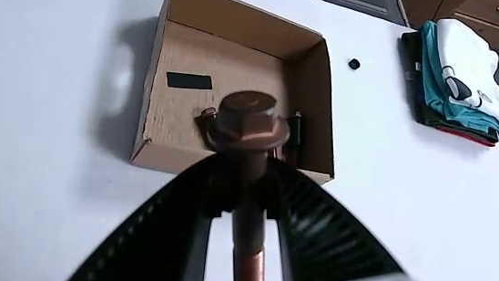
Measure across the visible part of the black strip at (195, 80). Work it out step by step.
Real size ≈ 5.1 cm
Edge pixels: (167, 79), (211, 82)
Apparent size = sqrt((211 - 167)^2 + (82 - 79)^2) = 44 px
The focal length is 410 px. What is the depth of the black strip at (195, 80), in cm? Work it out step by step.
Distance = focal length * real size / apparent size = 410 * 5.1 / 44 = 47.5 cm
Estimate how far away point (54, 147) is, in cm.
36.7
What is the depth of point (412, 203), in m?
0.55
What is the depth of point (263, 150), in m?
0.12
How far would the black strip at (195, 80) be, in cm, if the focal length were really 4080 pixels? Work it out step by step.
Distance = focal length * real size / apparent size = 4080 * 5.1 / 44 = 472.9 cm
